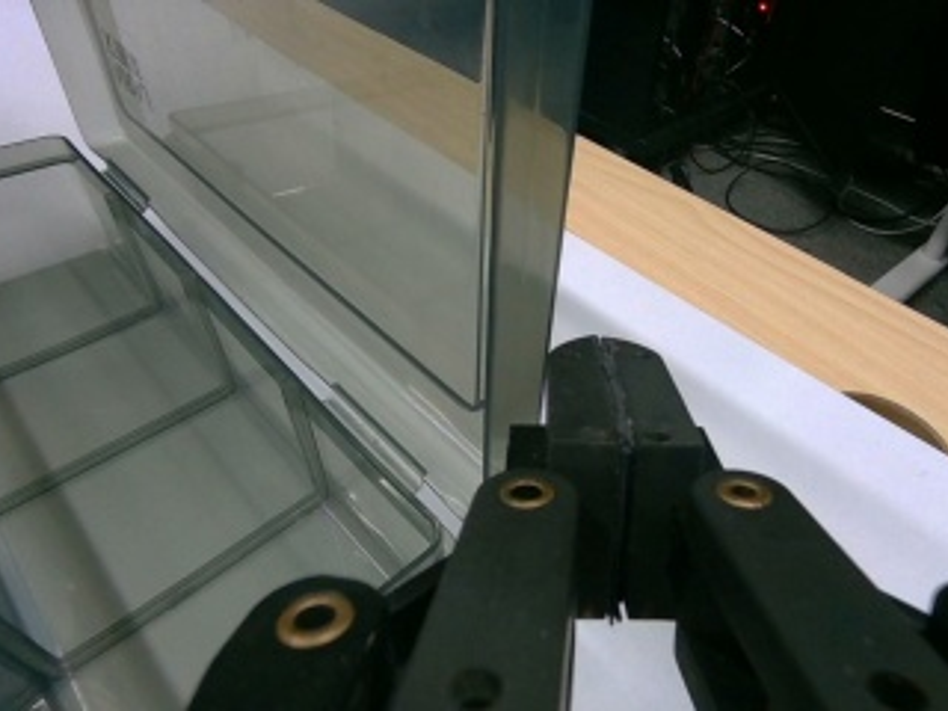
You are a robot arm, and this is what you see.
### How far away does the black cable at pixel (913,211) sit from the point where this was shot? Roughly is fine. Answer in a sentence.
Along the camera's viewing axis, the black cable at pixel (913,211) is 156 cm out.

